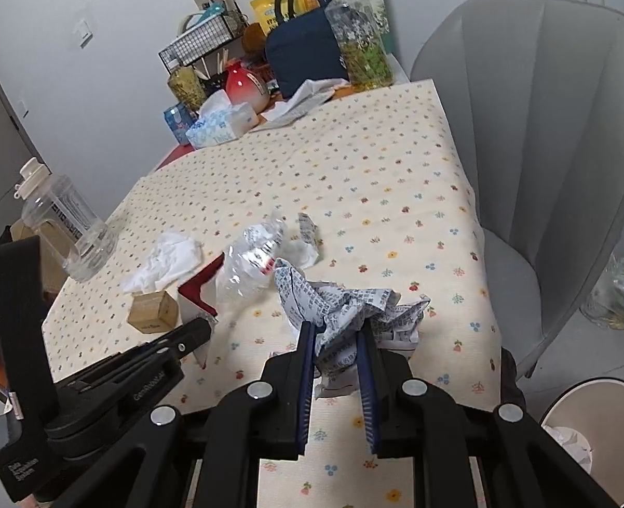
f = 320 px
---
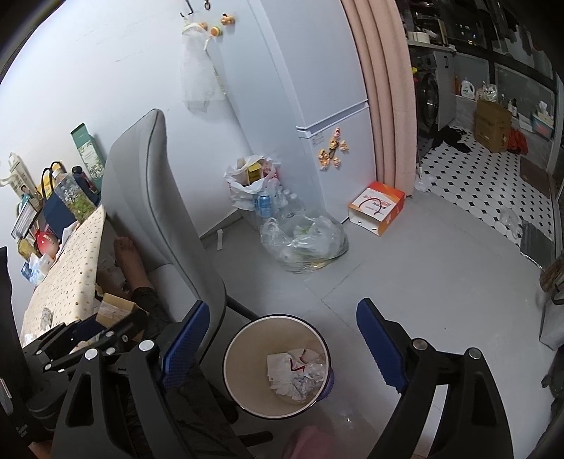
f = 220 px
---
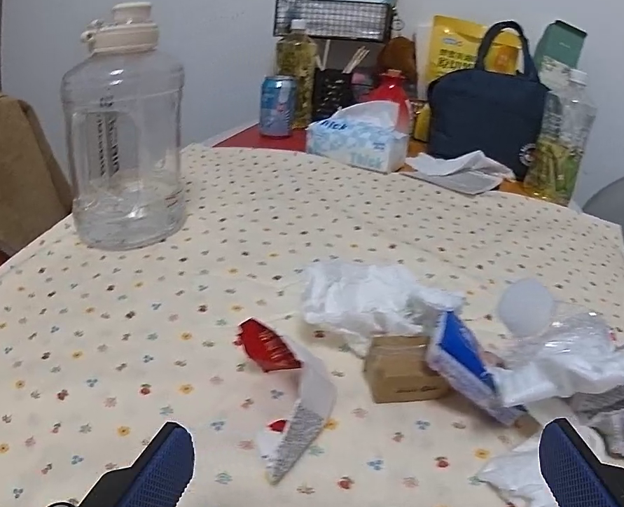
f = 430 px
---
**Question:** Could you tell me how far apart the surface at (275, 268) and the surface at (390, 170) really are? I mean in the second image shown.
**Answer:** about 0.827 m

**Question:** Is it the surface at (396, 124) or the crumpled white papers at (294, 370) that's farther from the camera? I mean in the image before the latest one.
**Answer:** the surface at (396, 124)

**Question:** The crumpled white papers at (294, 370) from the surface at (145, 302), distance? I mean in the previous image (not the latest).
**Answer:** about 0.472 m

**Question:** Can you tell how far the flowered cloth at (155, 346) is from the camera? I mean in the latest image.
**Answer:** about 0.275 m

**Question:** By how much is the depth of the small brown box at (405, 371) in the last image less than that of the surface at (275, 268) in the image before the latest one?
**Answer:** 0.863 m

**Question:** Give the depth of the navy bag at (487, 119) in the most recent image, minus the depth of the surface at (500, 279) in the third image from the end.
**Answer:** 0.181 m

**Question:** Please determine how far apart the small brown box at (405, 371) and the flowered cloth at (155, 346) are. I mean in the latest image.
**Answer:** about 0.166 m

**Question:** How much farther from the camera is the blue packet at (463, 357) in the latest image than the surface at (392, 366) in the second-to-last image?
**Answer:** 0.153 m

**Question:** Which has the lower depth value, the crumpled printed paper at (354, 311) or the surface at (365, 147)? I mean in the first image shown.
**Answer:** the crumpled printed paper at (354, 311)

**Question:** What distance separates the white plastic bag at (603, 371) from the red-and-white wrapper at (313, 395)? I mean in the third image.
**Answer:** about 0.147 m

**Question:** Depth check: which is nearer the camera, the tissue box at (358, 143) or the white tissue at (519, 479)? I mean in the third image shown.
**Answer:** the white tissue

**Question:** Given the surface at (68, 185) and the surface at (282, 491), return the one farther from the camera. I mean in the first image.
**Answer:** the surface at (68, 185)

